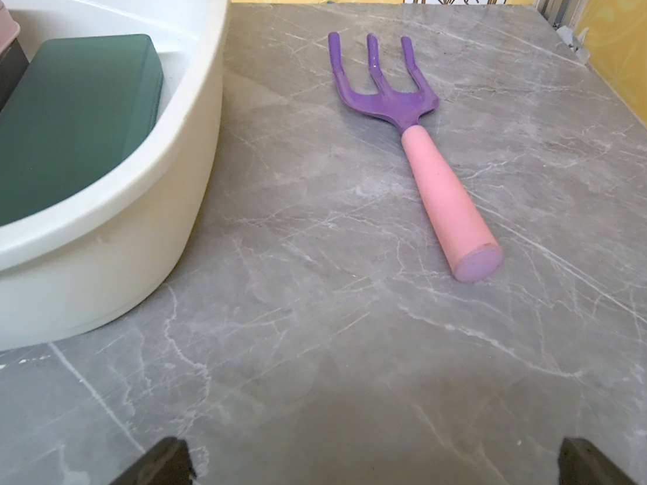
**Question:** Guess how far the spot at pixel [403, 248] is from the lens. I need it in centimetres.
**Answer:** 21.3 cm

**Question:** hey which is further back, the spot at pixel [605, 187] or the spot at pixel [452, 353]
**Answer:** the spot at pixel [605, 187]

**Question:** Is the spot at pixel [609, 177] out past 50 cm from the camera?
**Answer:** nope

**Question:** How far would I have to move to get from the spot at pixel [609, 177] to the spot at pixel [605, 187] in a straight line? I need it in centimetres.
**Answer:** 1.2 cm

